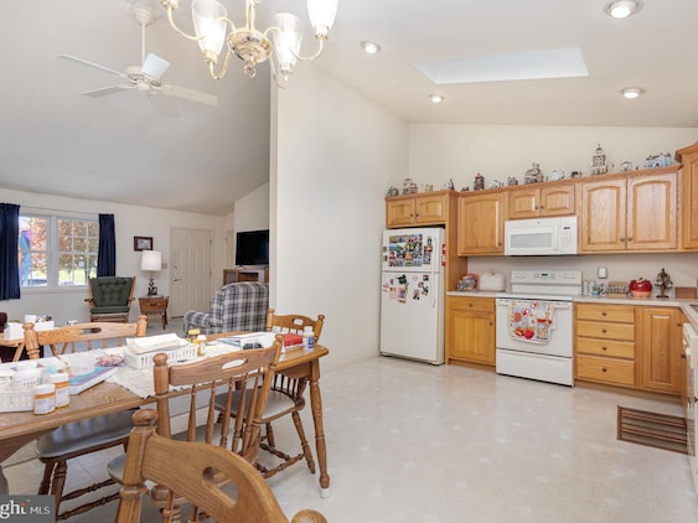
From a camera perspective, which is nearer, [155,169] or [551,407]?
[551,407]

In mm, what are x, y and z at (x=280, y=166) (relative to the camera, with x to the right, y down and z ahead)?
(-636, -894, 3726)

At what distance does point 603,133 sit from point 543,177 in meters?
0.71

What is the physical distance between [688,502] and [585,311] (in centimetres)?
192

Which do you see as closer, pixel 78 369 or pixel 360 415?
pixel 78 369

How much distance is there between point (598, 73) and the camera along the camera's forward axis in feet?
9.52

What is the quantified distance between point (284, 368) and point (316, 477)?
74 cm

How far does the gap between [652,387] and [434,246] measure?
2.37 metres

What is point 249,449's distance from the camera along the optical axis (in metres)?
1.53

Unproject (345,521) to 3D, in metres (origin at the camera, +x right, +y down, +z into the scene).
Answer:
(-0.01, 1.18, 1.78)

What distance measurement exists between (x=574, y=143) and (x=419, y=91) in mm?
1826

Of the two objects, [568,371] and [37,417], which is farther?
[568,371]

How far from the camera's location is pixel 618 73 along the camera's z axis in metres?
2.85

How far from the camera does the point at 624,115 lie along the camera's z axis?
3.63m

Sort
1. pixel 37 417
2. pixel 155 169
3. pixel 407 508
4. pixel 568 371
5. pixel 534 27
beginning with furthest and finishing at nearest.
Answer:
pixel 155 169 > pixel 568 371 > pixel 534 27 > pixel 407 508 > pixel 37 417

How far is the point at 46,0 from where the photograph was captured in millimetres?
3178

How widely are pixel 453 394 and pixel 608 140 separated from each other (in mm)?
3100

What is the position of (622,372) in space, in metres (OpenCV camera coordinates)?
(2.43, 0.98, 3.36)

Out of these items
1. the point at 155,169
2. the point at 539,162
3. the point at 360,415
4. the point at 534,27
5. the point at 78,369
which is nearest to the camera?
the point at 78,369

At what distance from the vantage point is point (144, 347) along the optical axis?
173 cm

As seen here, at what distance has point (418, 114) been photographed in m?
4.90

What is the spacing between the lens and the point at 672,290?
3618 millimetres

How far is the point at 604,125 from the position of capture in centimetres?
399
